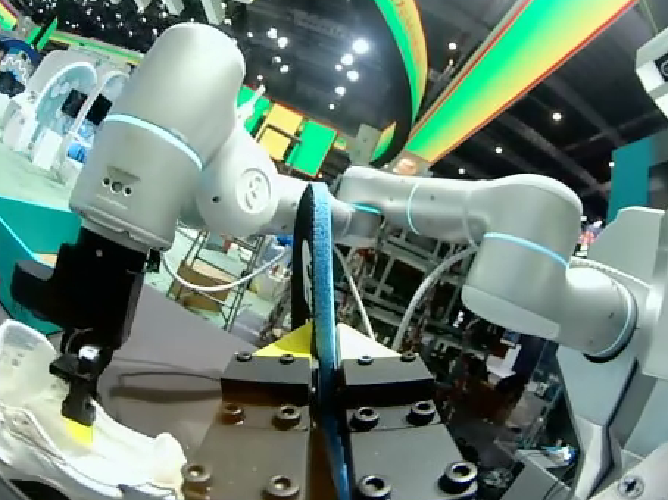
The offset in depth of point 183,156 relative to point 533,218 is -0.09 metres.
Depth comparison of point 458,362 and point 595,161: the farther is point 595,161.
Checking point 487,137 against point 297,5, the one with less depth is point 297,5.
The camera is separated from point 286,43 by 5.36 metres.
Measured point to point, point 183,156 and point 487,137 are 6.58 metres apart.
